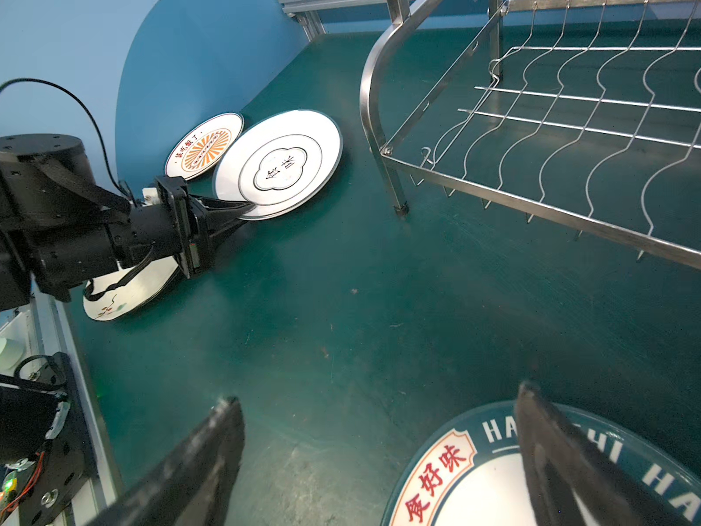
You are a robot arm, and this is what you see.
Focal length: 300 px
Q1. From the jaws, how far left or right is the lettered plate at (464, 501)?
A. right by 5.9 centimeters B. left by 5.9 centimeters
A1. A

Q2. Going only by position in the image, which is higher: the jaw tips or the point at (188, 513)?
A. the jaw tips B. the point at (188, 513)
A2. A

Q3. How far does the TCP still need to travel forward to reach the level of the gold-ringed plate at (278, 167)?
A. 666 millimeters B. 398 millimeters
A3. B

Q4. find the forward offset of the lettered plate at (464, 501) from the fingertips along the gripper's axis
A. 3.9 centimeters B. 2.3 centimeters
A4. A

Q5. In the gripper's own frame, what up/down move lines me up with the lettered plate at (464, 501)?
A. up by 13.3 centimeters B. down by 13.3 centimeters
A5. B

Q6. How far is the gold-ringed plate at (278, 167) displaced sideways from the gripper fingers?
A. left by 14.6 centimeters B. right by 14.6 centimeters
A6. A

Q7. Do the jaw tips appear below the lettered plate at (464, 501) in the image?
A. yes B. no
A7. B

